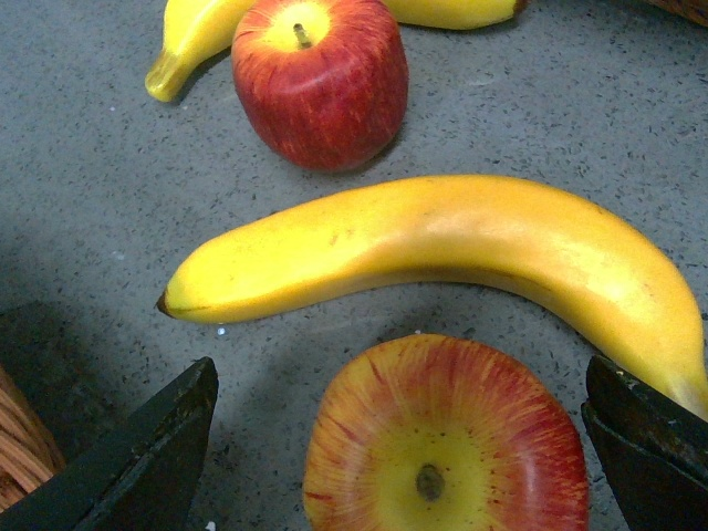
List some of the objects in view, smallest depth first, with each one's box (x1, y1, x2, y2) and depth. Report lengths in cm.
red apple: [303, 334, 589, 531]; 9.2 cm
yellow banana: [158, 175, 708, 419]; 13.8 cm
red apple: [231, 0, 408, 171]; 15.0 cm
yellow banana: [145, 0, 254, 102]; 22.9 cm

